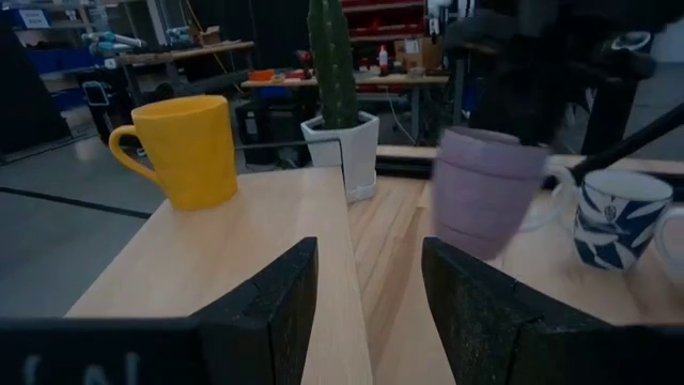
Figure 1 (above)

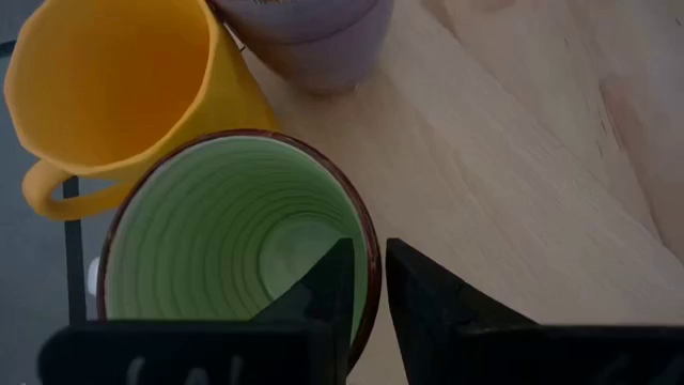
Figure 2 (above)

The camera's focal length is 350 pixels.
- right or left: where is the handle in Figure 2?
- Left
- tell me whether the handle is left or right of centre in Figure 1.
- Left
